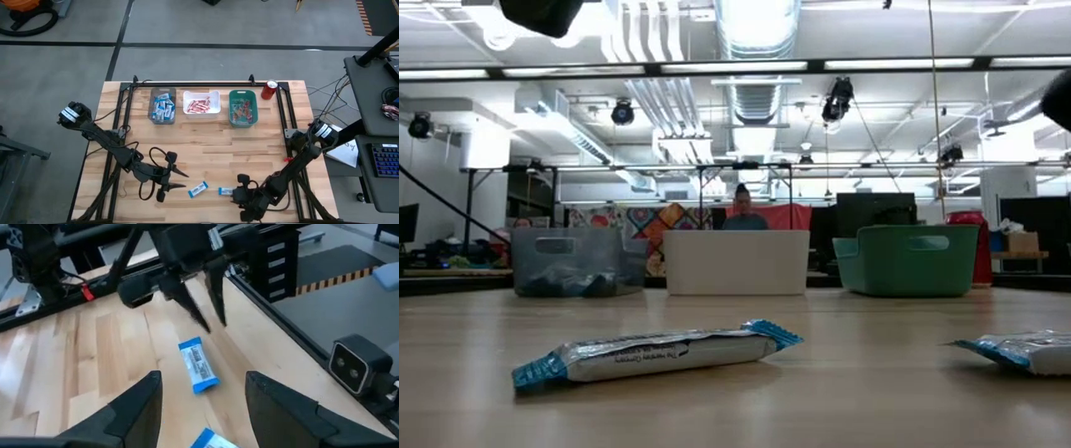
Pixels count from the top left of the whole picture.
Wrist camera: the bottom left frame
1. I want to know how far the spot at pixel (91, 278) is from the camera. I need it in m.
0.611 meters
2. Estimate how far from the lens the bar near (198, 366) is. I need it in m.
0.352 meters
3. Please identify which of the spot at pixel (383, 383) and the spot at pixel (338, 297) is nearest the camera.
The spot at pixel (383, 383)
4. Which of the spot at pixel (107, 306) and the spot at pixel (273, 378) is at the front, depth-wise?
The spot at pixel (273, 378)
5. Estimate the distance that separates the spot at pixel (338, 297) and the bar near (198, 366). I need it in m.
1.737 meters
6. Estimate how far the spot at pixel (374, 412) lies from the spot at pixel (107, 306) in the physical scene. I need it in m.
0.473 meters
7. Estimate depth: the spot at pixel (11, 326). I need it in m.
0.549 meters
8. Camera distance of the spot at pixel (374, 412) (m)?
0.269 meters
